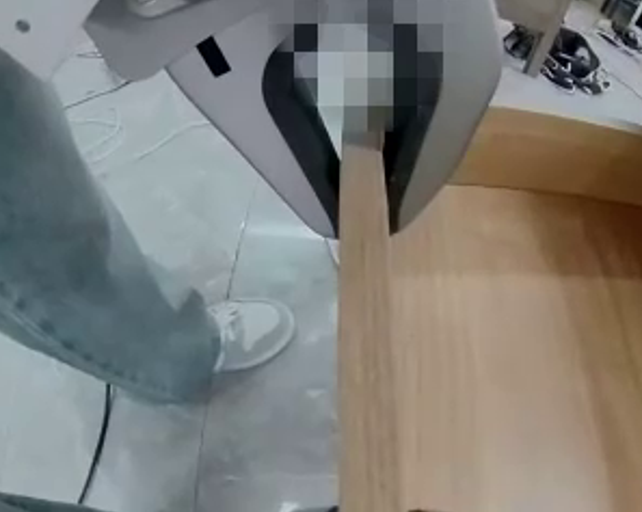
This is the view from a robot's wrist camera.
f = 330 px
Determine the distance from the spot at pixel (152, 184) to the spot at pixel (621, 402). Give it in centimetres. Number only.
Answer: 90.8
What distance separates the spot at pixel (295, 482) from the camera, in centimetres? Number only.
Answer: 39.0
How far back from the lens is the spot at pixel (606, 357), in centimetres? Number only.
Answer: 13.8
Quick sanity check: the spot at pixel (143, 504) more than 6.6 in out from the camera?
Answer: yep
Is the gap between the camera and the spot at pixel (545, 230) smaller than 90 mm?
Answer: nope
